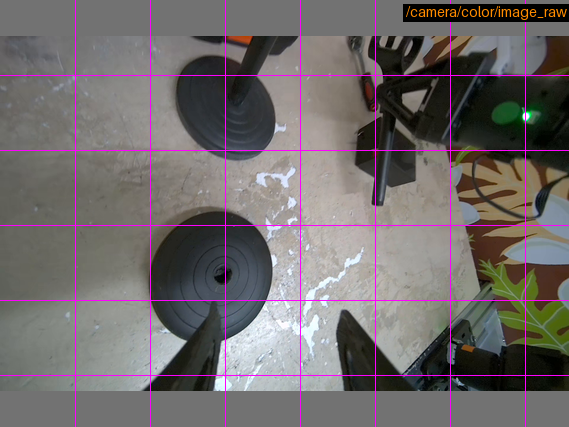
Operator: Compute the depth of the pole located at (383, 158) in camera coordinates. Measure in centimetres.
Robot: Measured from the camera, the pole located at (383, 158) is 25.9 cm away.
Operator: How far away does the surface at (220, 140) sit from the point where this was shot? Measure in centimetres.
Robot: From where the picture was taken, the surface at (220, 140) is about 20.6 cm away.
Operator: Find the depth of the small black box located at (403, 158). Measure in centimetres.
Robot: Along the camera's viewing axis, the small black box located at (403, 158) is 32.7 cm out.
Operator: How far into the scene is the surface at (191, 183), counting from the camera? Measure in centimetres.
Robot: In camera coordinates, the surface at (191, 183) has a depth of 20.2 cm.
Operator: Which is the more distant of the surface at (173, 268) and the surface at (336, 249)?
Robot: As for the surface at (173, 268) and the surface at (336, 249), the farther away is the surface at (336, 249).
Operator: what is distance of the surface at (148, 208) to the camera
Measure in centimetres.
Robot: The range from the camera to the surface at (148, 208) is 18.0 cm.
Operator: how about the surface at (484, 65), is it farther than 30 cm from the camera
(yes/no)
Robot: No.
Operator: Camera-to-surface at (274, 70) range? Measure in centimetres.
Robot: The depth of the surface at (274, 70) is 28.0 cm.
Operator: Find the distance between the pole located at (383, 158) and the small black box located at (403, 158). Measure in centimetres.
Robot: The small black box located at (403, 158) lies at a distance from the pole located at (383, 158) of about 9.8 cm.
